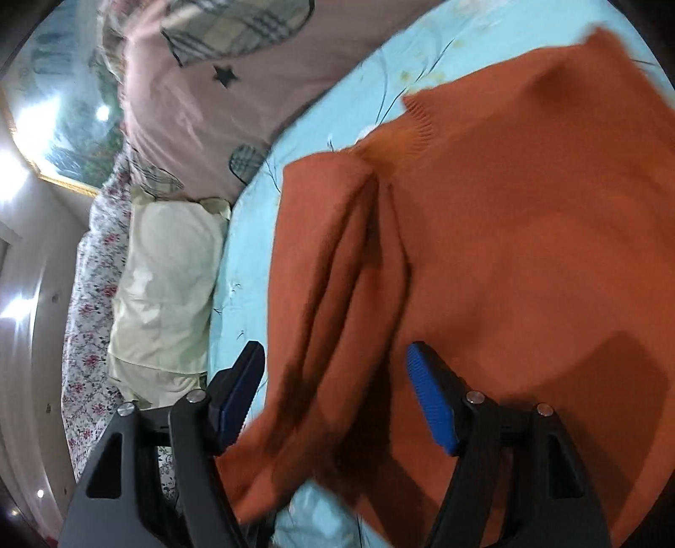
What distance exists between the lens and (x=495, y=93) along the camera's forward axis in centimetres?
9.7

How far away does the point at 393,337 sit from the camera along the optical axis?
13.7 centimetres

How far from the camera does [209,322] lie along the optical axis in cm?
60.7

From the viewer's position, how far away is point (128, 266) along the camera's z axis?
0.543 m

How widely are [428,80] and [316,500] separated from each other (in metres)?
0.378

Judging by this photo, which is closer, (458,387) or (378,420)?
(458,387)

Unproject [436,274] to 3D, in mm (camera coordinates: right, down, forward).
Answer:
(54, -2, 129)

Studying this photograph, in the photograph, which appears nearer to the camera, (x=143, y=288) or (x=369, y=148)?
(x=369, y=148)

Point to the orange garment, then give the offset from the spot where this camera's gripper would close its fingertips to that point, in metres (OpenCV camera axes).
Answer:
(506, 253), offset (0.080, -0.048, -0.028)

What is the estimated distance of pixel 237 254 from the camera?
49.2 centimetres

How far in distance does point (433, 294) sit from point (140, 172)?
28.46 inches

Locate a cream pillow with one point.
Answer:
(165, 274)

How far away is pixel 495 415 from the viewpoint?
0.063 meters

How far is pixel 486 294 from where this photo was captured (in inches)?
4.17

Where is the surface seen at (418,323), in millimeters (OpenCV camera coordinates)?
(44, 24, 129)

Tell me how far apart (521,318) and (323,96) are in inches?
13.35

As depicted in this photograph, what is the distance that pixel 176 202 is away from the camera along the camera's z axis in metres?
0.602

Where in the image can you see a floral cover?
[93,295]

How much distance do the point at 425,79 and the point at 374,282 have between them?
0.612 feet

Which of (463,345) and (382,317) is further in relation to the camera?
(382,317)
